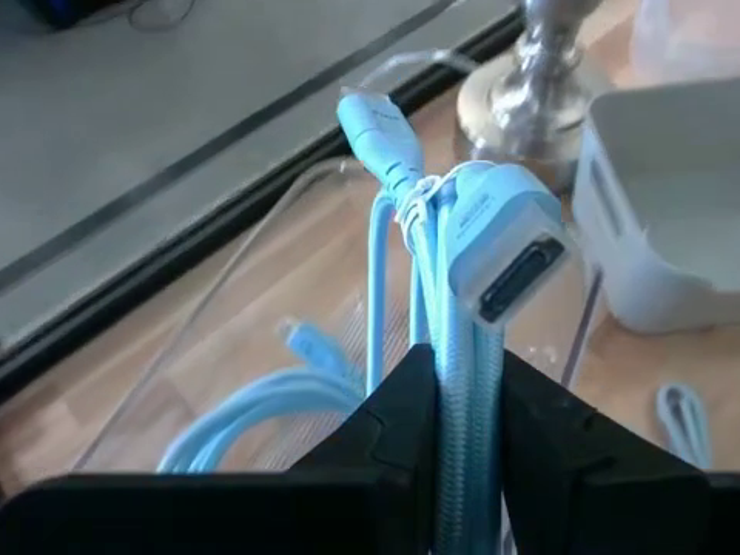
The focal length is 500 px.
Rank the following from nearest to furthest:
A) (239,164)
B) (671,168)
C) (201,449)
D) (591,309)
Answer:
(201,449) < (591,309) < (671,168) < (239,164)

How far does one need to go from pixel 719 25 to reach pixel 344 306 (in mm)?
443

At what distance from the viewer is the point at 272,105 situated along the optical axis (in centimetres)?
186.4

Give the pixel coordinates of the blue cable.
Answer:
[450, 333]

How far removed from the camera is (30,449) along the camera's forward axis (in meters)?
0.313

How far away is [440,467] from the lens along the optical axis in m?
0.083

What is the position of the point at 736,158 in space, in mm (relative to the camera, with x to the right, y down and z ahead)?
(268, -88, 340)

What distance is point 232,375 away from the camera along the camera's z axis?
12.59 inches

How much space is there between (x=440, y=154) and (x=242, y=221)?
0.161 m

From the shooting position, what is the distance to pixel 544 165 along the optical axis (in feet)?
1.131

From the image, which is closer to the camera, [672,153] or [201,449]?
[201,449]

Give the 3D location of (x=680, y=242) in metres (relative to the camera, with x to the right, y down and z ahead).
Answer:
(0.212, -0.024, 0.322)

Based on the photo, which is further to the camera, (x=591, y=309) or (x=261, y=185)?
(x=261, y=185)

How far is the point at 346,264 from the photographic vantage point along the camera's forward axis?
0.353 meters

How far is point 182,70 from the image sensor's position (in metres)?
2.034

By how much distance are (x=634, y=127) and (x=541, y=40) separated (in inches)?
3.29

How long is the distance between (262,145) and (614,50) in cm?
146.3

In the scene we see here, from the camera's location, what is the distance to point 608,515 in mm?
49
